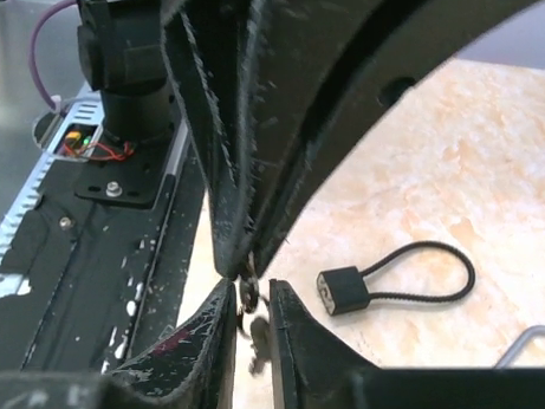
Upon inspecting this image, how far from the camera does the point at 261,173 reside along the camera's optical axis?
11.3cm

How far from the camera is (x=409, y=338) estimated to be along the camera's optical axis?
0.34 m

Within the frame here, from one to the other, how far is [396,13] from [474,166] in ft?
1.48

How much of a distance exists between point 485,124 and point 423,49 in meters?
0.51

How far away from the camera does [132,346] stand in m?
0.32

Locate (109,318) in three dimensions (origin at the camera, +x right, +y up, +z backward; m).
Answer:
(-0.119, -0.083, -0.332)

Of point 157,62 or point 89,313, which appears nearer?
point 89,313

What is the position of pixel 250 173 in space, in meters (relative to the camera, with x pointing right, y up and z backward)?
(-0.005, 0.007, -0.113)

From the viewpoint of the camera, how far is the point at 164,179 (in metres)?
0.44

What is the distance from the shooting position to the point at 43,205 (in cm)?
39.4

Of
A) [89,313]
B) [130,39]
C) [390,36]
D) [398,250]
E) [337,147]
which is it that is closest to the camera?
[390,36]

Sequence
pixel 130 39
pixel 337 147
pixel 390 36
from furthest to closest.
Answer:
pixel 130 39
pixel 337 147
pixel 390 36

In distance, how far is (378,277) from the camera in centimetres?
38.2

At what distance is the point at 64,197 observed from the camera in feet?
1.32

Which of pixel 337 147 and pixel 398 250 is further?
pixel 398 250

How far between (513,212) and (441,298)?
14.8cm

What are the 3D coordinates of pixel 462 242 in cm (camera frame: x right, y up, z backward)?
(17.2, -3.5, -41.7)

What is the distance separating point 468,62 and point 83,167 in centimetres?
52.3

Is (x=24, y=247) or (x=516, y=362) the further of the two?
(x=24, y=247)

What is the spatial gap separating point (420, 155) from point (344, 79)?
425 mm

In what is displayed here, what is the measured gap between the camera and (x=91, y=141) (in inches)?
17.96

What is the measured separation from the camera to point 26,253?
0.36 metres

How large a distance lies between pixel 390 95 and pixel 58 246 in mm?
334
